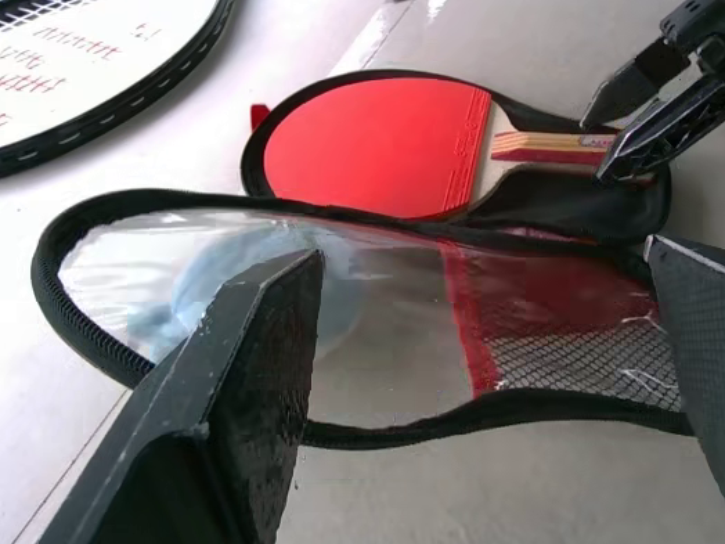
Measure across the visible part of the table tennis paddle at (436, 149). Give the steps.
Real span ≈ 22.4 cm
Opposite edges: (261, 122), (591, 174)
Span in pixels = √((591 - 261)² + (174 - 122)²) = 334 px
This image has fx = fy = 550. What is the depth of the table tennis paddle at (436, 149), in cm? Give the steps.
Depth = focal length · real span / span in pixels = 550 · 22.4 / 334 = 36.9 cm
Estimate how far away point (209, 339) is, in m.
0.068
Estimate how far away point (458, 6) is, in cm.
48.6
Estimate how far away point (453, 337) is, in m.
0.265
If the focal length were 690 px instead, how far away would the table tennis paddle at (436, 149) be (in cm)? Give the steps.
Depth = focal length · real span / span in pixels = 690 · 22.4 / 334 = 46.3 cm
